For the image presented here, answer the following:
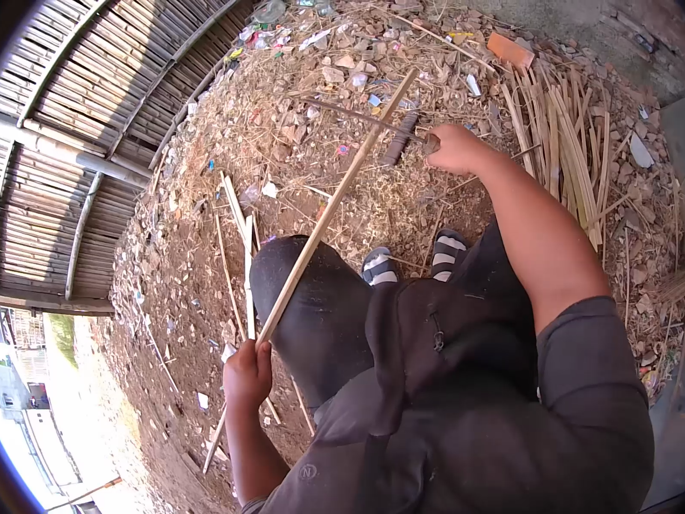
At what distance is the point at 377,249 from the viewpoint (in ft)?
2.576

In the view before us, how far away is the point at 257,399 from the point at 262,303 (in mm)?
162

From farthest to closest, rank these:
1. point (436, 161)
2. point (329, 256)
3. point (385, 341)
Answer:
point (329, 256) → point (436, 161) → point (385, 341)

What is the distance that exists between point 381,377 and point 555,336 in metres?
0.182

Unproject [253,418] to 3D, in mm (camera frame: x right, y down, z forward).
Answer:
(-149, 260, 351)

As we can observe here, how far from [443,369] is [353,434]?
127mm

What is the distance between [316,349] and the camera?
40.6 cm

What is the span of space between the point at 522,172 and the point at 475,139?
98mm

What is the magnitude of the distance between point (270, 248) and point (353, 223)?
0.437 metres

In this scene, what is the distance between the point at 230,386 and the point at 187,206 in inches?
41.52

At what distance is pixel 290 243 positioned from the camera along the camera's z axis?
438 millimetres

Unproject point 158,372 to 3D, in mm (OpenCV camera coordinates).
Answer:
(-1044, 642, 1100)

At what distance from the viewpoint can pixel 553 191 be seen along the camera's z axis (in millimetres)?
565

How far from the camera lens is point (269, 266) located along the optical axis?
42.4 cm

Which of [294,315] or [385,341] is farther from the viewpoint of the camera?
[294,315]

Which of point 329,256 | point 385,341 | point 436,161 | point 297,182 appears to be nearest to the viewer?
point 385,341

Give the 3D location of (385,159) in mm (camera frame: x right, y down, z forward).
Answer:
(139, -322, 825)

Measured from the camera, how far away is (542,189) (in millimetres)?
246

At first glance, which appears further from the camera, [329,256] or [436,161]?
[329,256]

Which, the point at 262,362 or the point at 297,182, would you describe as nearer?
the point at 262,362

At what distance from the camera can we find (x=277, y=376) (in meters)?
0.856

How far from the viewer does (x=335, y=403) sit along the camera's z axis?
1.171 ft

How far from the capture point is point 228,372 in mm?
372
